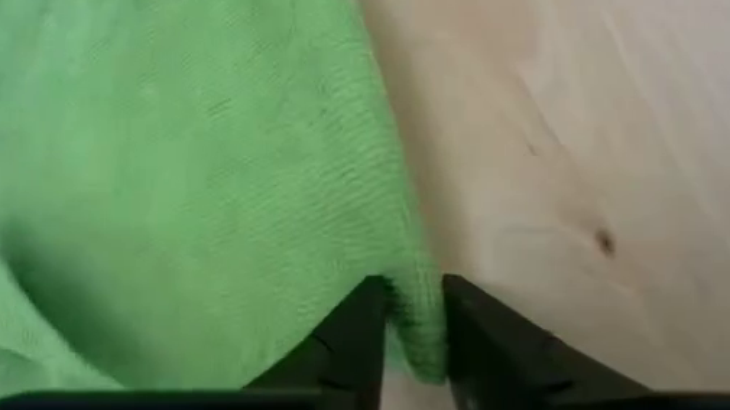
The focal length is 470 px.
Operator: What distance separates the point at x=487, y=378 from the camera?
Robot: Depth: 71mm.
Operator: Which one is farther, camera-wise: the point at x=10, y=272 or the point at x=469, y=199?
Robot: the point at x=10, y=272
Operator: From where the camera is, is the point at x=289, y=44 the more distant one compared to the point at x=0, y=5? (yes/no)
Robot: no
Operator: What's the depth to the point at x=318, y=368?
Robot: It's about 64mm away.
